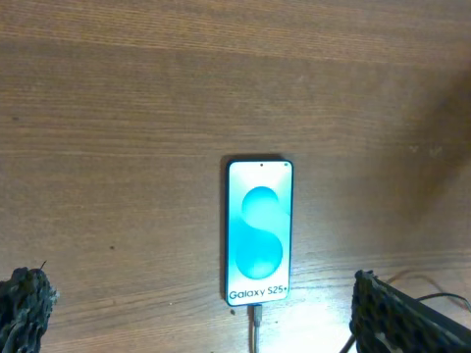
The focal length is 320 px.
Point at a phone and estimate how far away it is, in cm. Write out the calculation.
Position in the image: (260, 179)
Opposite edges: (258, 302), (260, 161)
Apparent size = √((260 − 258)² + (302 − 161)²) = 141 px
Actual size ≈ 15.6 cm
Depth = focal length × actual size ÷ apparent size = 320 × 15.6 ÷ 141 = 35.4 cm
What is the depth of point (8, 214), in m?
0.282
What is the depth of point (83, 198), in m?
0.299
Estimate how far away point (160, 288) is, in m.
0.327
